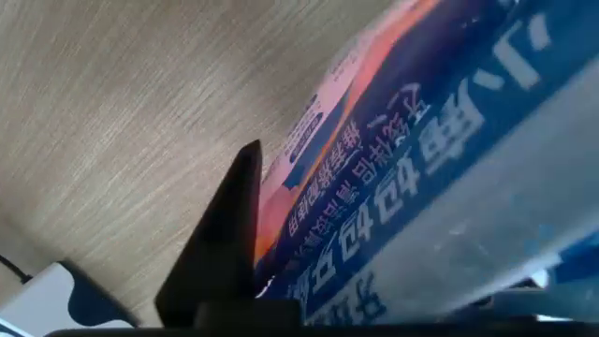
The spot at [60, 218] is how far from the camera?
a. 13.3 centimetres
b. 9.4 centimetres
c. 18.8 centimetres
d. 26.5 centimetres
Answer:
d. 26.5 centimetres
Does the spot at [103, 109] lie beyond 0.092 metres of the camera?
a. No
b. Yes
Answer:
b. Yes
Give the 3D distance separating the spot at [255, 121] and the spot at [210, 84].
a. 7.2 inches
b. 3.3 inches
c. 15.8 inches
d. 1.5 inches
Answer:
d. 1.5 inches
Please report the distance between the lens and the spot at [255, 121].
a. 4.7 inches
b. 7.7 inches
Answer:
b. 7.7 inches
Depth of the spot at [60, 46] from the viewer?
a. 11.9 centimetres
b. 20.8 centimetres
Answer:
b. 20.8 centimetres
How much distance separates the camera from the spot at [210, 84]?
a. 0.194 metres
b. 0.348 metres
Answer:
a. 0.194 metres
